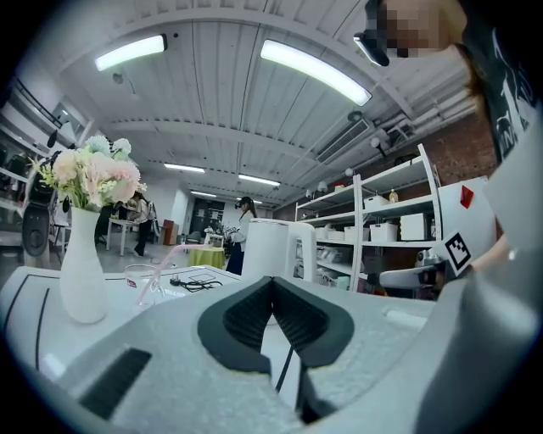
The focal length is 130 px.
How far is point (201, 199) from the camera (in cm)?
472.6
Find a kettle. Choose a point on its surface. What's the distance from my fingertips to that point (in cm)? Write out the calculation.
Where the fingertips would meet: at (280, 272), depth ≈ 11.0 cm
Kettle: at (270, 246), depth ≈ 28.5 cm
Ahead = object depth - fingertip depth = 28.5 - 11.0 = 17.5 cm
Right of the fingertips ≈ -1.1 cm
Down from the fingertips ≈ 2.0 cm
Straight-line distance = √(ahead² + right² + down²) = √(17.5² + (-1.1)² + 2.0²) = 17.6 cm
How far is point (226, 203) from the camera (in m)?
4.905
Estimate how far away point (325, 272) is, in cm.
203.0
